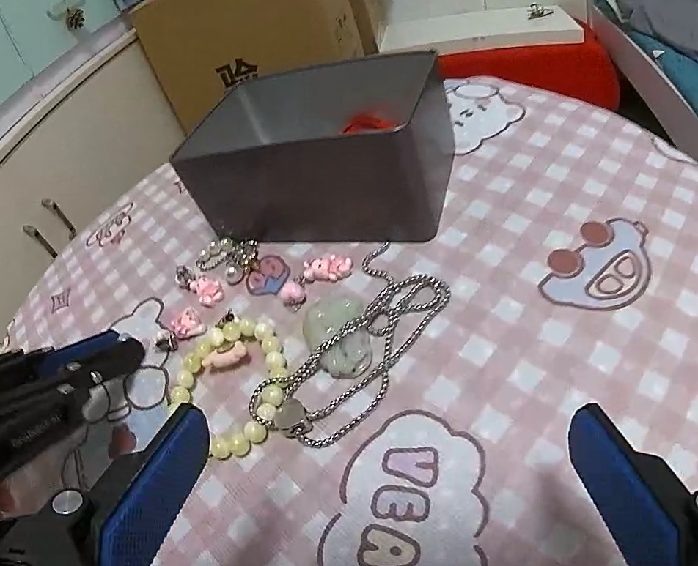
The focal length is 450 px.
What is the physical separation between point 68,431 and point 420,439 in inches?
5.70

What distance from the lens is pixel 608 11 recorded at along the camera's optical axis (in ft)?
3.489

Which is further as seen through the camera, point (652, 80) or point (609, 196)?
point (652, 80)

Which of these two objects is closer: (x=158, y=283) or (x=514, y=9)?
(x=158, y=283)

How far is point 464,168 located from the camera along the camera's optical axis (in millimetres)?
260

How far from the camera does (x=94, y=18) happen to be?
85.8 centimetres

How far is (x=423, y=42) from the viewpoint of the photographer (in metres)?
1.227

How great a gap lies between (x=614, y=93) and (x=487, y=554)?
4.758 ft

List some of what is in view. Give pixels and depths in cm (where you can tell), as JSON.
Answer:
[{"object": "red bench", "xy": [528, 62], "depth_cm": 113.4}, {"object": "silver chain", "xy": [342, 337]}]

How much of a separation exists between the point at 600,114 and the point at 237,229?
250 mm

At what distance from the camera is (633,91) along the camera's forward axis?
1252 mm

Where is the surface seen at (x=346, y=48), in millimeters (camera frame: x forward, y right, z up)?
(988, -15, 563)

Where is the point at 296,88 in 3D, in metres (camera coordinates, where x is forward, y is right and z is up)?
(0.280, -0.036, 0.129)

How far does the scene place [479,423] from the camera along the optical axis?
0.527 feet

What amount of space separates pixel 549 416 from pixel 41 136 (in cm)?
90.7

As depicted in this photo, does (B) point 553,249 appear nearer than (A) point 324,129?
Yes

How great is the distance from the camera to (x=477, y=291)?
0.658 ft

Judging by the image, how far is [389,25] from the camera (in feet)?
4.656
